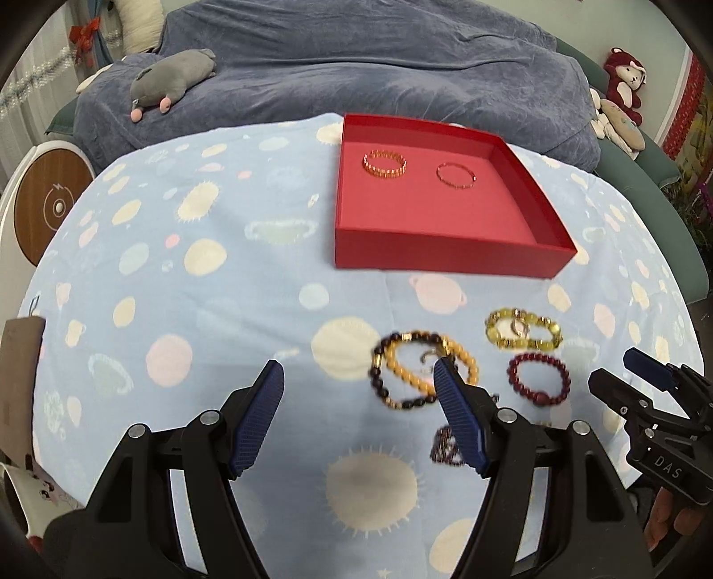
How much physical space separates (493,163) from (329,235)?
301 mm

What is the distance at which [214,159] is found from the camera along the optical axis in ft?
1.11

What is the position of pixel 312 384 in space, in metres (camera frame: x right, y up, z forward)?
(-0.032, -0.067, 0.183)

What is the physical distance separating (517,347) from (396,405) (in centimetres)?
11.8

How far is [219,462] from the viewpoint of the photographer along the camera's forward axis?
0.187 ft

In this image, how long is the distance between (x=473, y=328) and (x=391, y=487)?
0.463 ft

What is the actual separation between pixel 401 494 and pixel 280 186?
12.77 inches

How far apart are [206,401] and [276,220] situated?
18.5 centimetres

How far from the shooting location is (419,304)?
22.4 cm

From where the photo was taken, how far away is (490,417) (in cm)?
7.4

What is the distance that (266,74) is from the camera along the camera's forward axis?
78.2 centimetres

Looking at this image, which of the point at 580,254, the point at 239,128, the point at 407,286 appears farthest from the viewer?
the point at 239,128

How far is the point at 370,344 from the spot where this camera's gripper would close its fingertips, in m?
0.07

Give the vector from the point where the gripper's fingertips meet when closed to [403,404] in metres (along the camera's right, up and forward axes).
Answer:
(0.033, -0.046, 0.048)

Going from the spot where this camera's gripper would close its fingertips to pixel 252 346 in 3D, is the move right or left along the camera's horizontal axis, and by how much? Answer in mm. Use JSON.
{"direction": "left", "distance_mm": 79}

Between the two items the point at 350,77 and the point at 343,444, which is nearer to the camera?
the point at 343,444

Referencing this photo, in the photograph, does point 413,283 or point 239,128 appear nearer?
point 413,283

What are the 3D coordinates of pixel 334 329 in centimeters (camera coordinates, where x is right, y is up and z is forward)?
(-1.7, -3.1, 20.7)

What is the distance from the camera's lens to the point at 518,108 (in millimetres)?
737

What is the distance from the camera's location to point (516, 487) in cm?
4.4

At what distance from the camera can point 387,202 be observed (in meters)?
0.29

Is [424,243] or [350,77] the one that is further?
[350,77]

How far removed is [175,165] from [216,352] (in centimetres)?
33.6

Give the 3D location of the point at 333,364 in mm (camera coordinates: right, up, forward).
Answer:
(-17, -54, 192)

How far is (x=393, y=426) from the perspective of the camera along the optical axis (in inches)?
6.73

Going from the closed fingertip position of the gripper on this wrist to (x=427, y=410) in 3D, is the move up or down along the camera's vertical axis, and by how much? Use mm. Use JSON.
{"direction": "down", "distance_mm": 51}

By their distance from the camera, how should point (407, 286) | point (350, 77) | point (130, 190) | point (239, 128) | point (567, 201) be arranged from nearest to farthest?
point (407, 286) → point (130, 190) → point (567, 201) → point (239, 128) → point (350, 77)
